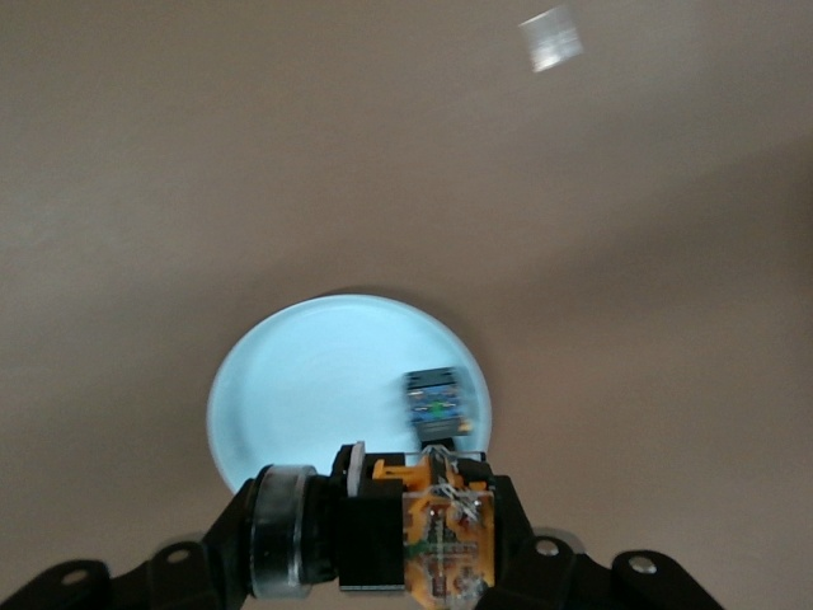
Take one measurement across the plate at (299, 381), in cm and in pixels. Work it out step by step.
Real span ≈ 17.6 cm
Opposite edges: (207, 403), (478, 366)
Apparent span = √((478 - 207)² + (403 - 366)²) = 274 px
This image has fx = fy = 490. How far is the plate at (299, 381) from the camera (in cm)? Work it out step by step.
Distance = focal length × real span / apparent span = 490 × 17.6 / 274 = 31.5 cm
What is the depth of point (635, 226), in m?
0.326
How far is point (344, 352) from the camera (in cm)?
32.9
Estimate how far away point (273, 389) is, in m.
0.331
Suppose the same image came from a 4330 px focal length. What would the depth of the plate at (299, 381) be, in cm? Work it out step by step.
Distance = focal length × real span / apparent span = 4330 × 17.6 / 274 = 278.1 cm
